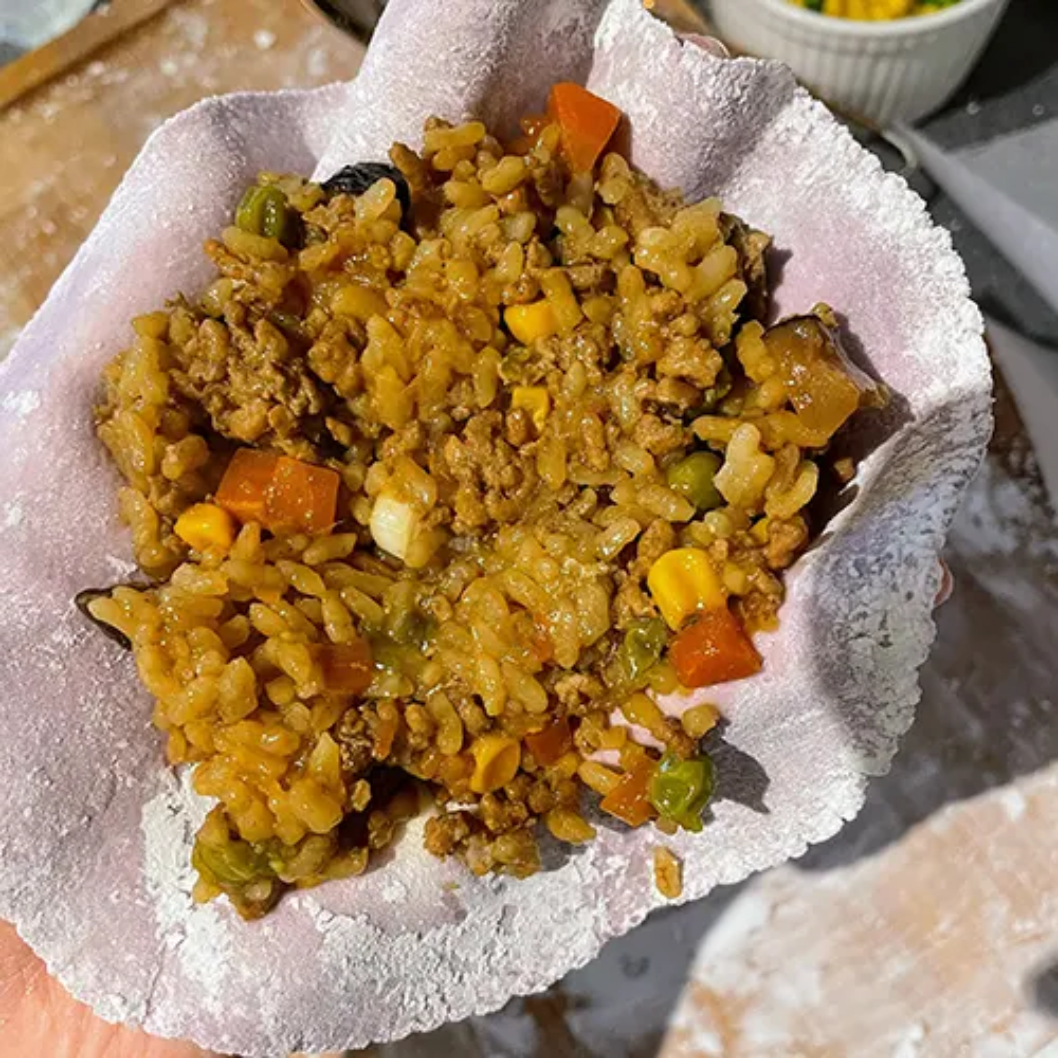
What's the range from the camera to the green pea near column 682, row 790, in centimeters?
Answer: 22.7 cm
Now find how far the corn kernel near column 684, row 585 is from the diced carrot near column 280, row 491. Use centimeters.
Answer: 5.1 cm
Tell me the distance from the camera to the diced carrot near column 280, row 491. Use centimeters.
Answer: 23.1 cm
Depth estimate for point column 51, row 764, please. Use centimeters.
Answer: 23.3 cm
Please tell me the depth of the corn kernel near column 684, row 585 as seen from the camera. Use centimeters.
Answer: 22.6 cm
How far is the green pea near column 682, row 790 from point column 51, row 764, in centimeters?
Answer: 7.9 cm
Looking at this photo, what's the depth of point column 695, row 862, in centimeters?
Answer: 24.1 cm
